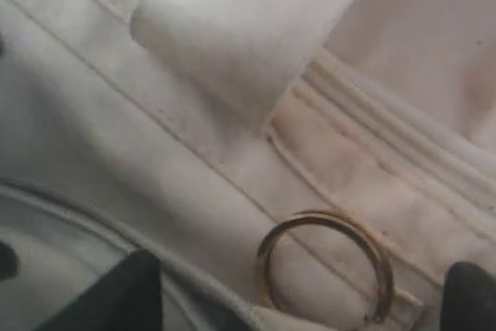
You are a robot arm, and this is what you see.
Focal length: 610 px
- does the bag near column 444, row 60 fall within 10 cm of gripper tips
1: Yes
2: No
- 1: Yes
